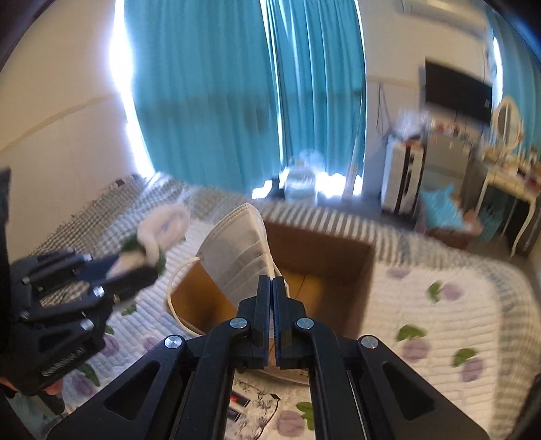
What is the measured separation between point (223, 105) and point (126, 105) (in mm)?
797

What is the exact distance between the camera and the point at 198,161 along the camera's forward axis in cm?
129.6

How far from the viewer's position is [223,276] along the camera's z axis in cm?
15.8

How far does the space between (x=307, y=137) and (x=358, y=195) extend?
0.80 m

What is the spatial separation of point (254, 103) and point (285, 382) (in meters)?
1.92

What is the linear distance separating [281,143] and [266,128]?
330 millimetres

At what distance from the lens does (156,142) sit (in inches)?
38.81

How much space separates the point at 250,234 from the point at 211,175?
141.1 cm

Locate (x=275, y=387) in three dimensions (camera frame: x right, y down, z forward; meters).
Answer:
(0.008, 0.221, 0.227)

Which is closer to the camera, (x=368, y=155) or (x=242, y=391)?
(x=242, y=391)

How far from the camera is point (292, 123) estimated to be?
1998 mm

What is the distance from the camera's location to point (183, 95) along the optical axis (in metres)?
1.02

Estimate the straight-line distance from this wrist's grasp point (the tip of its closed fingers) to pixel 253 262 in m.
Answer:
0.02

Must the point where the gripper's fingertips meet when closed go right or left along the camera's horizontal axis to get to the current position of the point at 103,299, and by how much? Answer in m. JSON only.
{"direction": "left", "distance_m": 0.097}

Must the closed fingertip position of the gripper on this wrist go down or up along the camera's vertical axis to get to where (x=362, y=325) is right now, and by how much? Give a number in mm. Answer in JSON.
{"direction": "down", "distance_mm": 63}

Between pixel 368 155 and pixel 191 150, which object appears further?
pixel 368 155

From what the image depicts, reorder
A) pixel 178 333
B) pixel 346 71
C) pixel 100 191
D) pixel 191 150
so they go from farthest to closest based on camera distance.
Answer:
pixel 346 71, pixel 191 150, pixel 100 191, pixel 178 333

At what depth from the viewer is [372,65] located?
1.27m

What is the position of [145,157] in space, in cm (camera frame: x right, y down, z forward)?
(-63.7, -35.8, 88.5)

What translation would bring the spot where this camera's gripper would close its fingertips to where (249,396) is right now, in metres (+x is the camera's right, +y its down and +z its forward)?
(-0.024, 0.157, 0.052)

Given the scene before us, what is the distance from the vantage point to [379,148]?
5.519 feet

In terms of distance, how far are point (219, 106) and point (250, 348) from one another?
1583 millimetres

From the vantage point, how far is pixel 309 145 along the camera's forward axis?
2.08 metres

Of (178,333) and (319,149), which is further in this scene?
(319,149)

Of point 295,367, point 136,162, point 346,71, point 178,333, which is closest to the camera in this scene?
point 295,367

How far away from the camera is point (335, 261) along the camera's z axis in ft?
0.99

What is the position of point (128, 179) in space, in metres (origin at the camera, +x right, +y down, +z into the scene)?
(-0.672, -0.225, 0.807)
